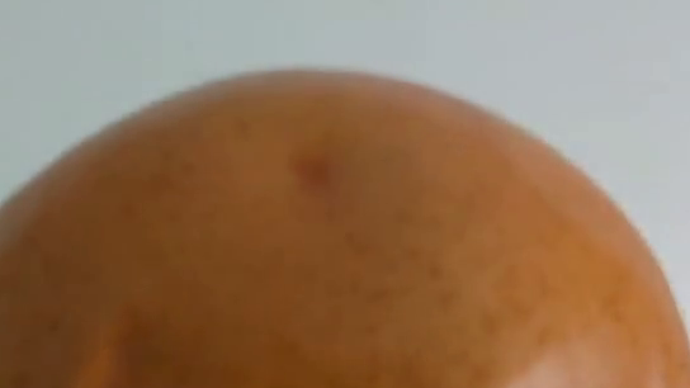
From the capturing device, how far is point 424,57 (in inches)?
10.44

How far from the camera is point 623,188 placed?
27.0cm

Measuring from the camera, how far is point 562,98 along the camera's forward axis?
0.27 metres

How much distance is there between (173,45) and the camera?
256 mm

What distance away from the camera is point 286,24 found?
0.26 m

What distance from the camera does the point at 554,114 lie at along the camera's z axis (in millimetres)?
269

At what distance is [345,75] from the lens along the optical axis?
257mm

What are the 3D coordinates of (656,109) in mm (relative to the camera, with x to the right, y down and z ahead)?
(69, -18, 273)

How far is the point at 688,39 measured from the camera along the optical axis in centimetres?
27.5

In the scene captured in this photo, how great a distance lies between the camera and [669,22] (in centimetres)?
27.5
